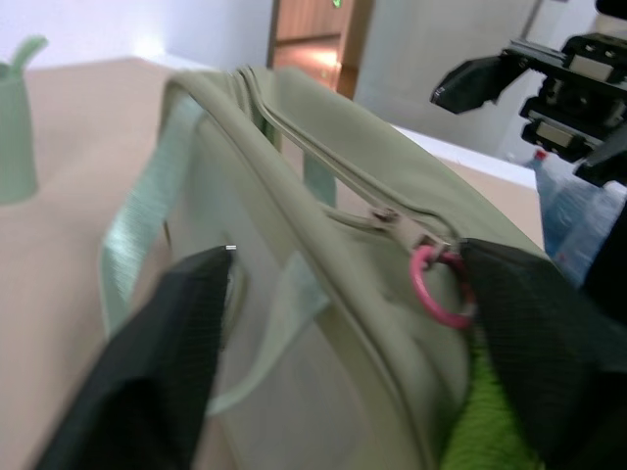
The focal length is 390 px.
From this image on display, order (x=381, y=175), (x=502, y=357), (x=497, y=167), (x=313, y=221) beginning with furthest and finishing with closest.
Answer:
(x=497, y=167) → (x=381, y=175) → (x=313, y=221) → (x=502, y=357)

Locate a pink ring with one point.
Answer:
(433,291)

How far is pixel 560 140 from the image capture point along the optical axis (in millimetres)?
223

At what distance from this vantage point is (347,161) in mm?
153

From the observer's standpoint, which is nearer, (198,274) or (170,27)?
(198,274)

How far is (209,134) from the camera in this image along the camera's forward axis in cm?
14.9

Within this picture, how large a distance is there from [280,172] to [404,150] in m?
0.06

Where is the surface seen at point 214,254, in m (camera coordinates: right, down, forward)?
(-0.024, 0.004, 0.094)

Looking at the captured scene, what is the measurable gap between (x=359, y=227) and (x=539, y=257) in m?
0.06

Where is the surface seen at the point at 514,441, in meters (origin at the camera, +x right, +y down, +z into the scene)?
(0.037, 0.038, 0.071)

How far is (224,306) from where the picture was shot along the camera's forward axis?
8.9cm

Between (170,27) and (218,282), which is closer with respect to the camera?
(218,282)

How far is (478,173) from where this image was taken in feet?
1.98

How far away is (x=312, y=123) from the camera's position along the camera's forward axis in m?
0.17

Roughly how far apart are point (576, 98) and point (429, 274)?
0.18m

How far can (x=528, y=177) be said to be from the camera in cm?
62.6

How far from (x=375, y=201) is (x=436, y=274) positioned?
0.04 metres

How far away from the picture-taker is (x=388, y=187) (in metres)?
0.14
